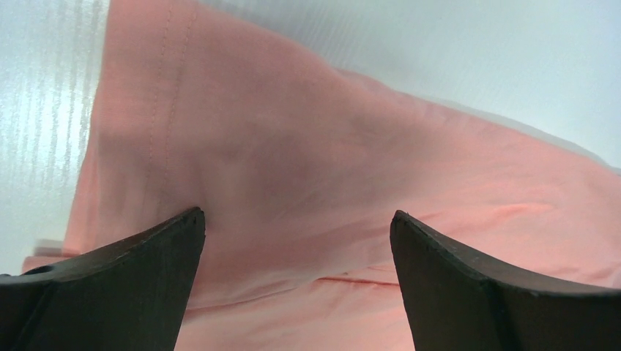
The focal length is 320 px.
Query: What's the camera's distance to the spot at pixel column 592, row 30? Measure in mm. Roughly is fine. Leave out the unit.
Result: 181
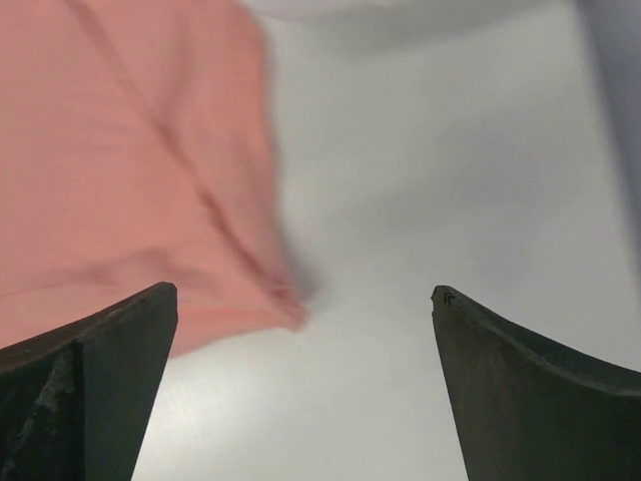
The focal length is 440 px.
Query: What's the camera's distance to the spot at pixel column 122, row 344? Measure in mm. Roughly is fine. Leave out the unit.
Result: 108
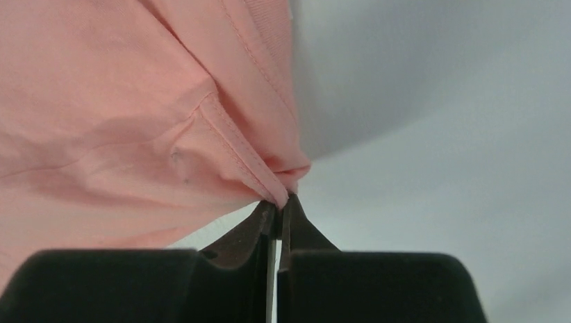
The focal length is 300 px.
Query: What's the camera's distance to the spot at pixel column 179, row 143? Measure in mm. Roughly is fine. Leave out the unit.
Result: 154
